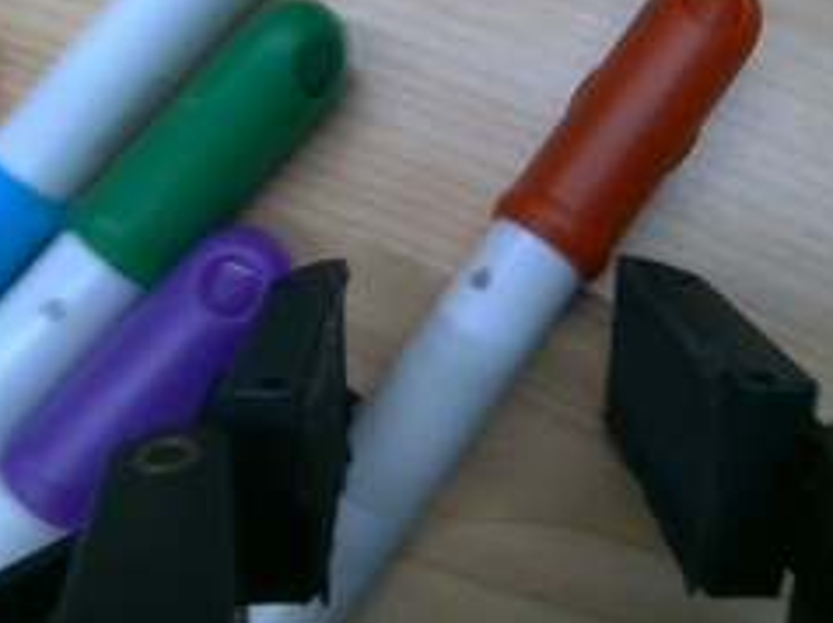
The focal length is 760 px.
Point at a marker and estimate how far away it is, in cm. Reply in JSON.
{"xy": [628, 110], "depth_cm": 10.1}
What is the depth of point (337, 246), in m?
0.116
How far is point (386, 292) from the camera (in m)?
0.114
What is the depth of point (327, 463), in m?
0.074
